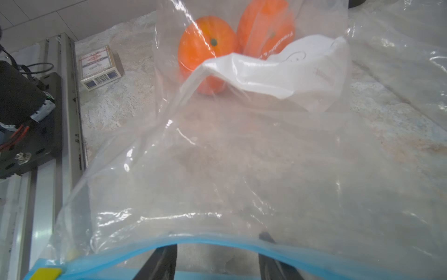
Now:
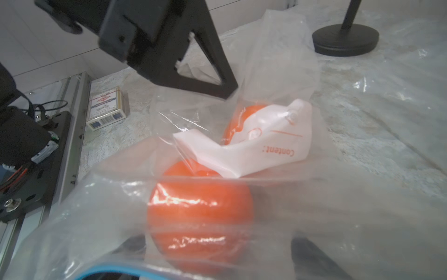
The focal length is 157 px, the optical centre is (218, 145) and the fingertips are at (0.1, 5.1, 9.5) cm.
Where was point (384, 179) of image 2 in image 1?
[364, 114]
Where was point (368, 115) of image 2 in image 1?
[354, 62]
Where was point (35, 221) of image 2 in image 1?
[49, 173]
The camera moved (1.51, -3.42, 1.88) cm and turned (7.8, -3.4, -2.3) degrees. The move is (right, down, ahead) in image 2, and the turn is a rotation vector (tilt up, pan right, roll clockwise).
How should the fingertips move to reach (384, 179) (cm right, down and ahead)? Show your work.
Match in image 1: (364, 114)
Lens distortion: small, but non-square pixels can throw off triangulation
Depth by eye ~ 15.5 cm
Right of the camera ~ 16.5 cm
Down from the camera ~ 3.2 cm
From the fingertips = (right, down, depth) - fingertips = (16.5, 3.2, 15.5) - (0.1, 5.1, 9.5) = (16.4, -1.9, 6.0) cm
If I closed now, would that point be between the fingertips? no
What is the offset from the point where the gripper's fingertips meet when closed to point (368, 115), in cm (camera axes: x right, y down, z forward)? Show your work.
Match in image 1: (354, 62)
Lens distortion: small, but non-square pixels can throw off triangulation
Depth by eye ~ 20.6 cm
Right of the camera ~ 19.8 cm
Down from the camera ~ -3.7 cm
From the fingertips = (right, down, depth) - fingertips = (19.8, -3.7, 20.6) - (0.1, 5.1, 9.5) = (19.7, -8.8, 11.1) cm
If I closed now, would that point be between the fingertips? no
